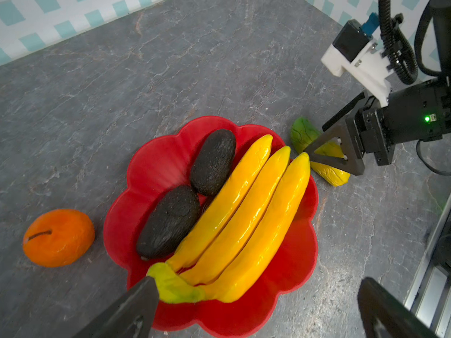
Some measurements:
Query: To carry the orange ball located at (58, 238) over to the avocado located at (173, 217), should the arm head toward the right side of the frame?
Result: Yes.
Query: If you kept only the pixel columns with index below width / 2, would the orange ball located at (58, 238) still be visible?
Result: Yes.
